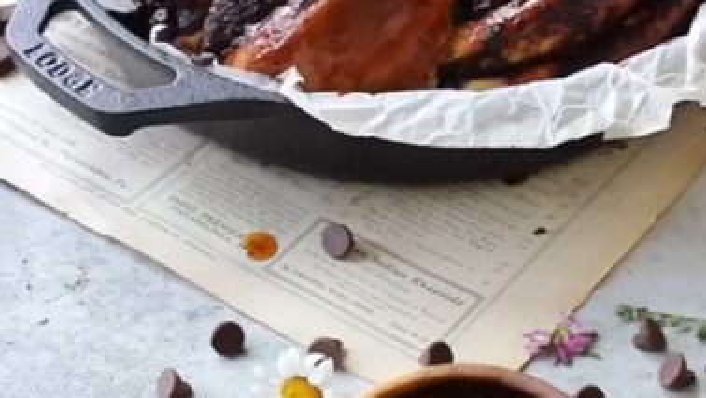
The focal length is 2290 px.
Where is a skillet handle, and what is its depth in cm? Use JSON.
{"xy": [103, 96], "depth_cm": 74.5}
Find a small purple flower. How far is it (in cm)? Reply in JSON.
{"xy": [563, 341], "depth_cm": 73.5}
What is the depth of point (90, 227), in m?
0.783
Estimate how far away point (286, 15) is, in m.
0.764
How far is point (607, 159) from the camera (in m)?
0.800
